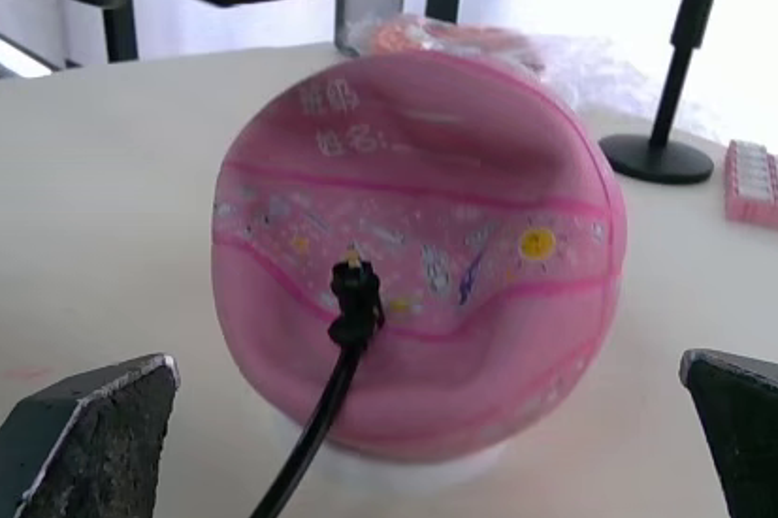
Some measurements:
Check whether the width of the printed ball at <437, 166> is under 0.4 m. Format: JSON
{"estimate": true}
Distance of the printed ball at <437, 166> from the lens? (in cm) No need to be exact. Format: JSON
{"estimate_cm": 30}
